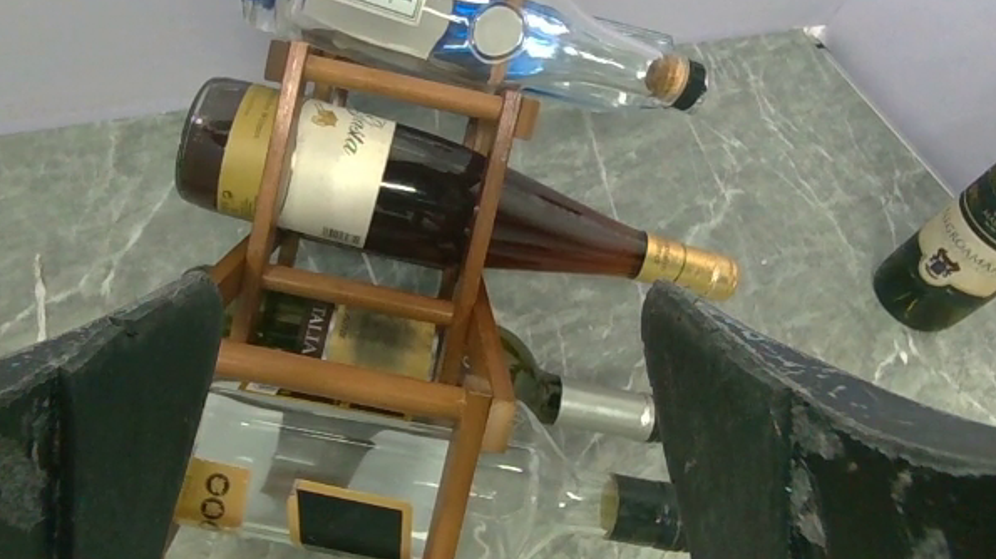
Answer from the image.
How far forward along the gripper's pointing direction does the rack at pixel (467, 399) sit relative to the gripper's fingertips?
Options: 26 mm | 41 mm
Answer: 26 mm
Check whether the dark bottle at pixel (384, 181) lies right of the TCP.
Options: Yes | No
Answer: No
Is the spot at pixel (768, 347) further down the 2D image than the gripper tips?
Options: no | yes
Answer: yes
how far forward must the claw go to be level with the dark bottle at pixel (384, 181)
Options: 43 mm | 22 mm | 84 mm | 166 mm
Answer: 166 mm
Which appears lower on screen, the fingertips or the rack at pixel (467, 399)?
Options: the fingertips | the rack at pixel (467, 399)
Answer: the rack at pixel (467, 399)
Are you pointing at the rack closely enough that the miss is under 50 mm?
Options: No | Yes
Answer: No
